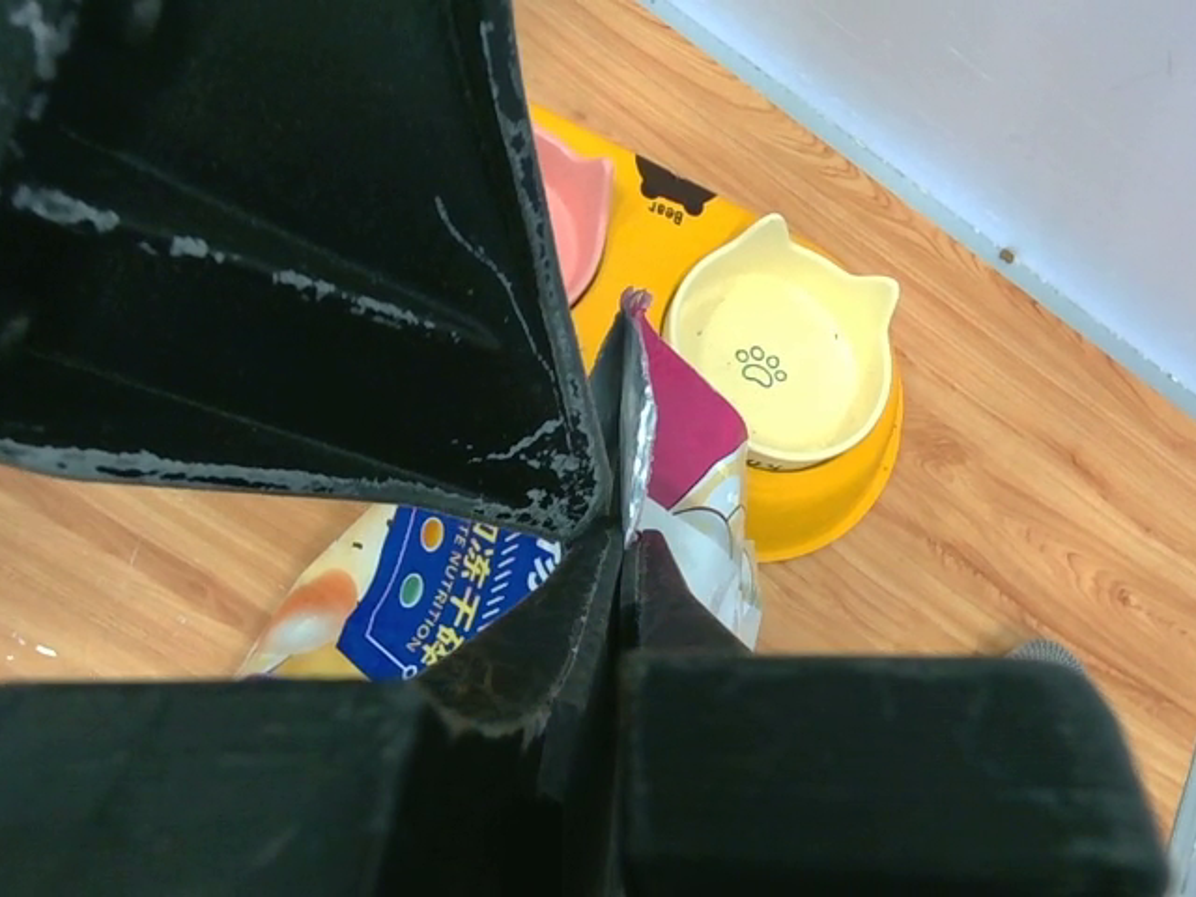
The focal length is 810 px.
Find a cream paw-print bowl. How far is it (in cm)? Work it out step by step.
Pixel: (778, 322)
Edge pixels: (733, 242), (866, 433)
Size in the image = sqrt((866 - 733)^2 + (433 - 242)^2) = 233 px
True size ≈ 12.6 cm
Distance from the camera = focal length * true size / size in the image = 810 * 12.6 / 233 = 43.8 cm
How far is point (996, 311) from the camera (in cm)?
54.7
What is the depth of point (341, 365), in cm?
9.0
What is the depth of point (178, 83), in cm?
6.9
